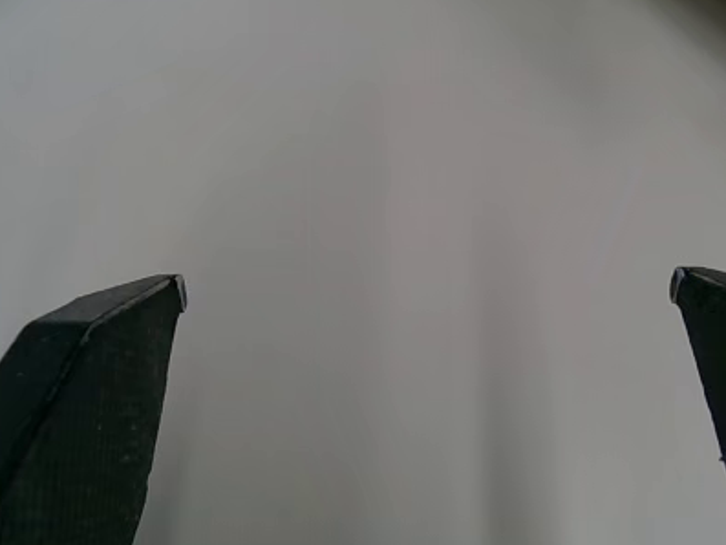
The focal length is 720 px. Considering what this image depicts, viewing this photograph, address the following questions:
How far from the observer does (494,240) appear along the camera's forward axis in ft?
0.690

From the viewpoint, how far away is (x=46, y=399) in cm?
6.7

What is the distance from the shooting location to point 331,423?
181 mm

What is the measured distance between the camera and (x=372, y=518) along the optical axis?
0.167 metres

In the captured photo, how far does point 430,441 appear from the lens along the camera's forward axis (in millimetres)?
178

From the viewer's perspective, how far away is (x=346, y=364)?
7.51 inches

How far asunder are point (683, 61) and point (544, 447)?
0.153m

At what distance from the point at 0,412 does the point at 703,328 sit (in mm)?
82

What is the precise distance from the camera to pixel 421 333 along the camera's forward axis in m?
0.195

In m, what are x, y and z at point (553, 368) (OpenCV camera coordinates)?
(0.049, 0.025, 0.185)

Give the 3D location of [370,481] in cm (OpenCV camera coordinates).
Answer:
(0.2, 4.9, 17.2)

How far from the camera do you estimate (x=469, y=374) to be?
7.37 inches

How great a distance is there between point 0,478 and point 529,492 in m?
0.132

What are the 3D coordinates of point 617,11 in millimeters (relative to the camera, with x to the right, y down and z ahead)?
(95, -98, 264)

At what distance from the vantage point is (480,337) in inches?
7.60

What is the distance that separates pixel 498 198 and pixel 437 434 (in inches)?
3.09

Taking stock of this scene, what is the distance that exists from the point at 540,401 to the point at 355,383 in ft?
0.154

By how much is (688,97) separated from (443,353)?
0.419ft
